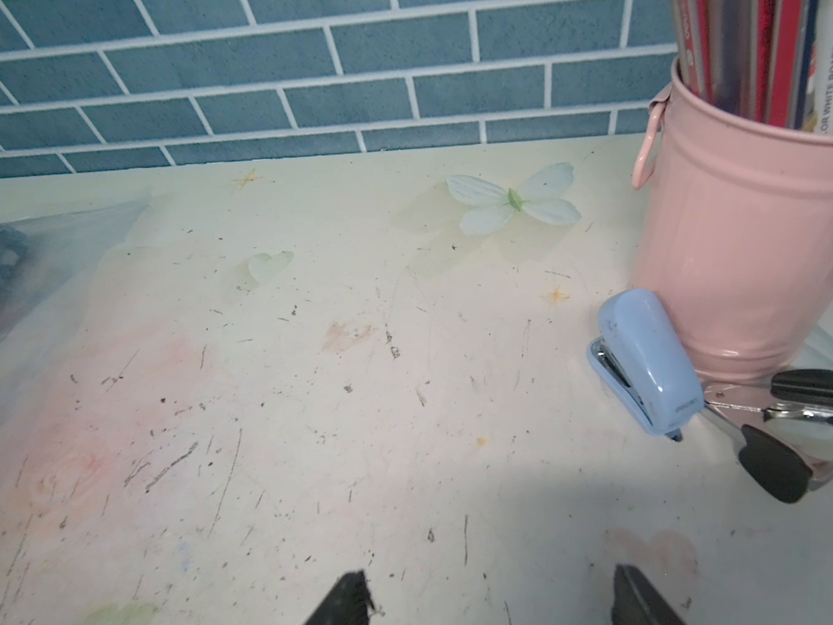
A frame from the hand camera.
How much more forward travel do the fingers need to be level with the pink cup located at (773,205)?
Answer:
0.091 meters more.
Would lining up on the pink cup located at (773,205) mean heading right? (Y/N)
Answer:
Y.
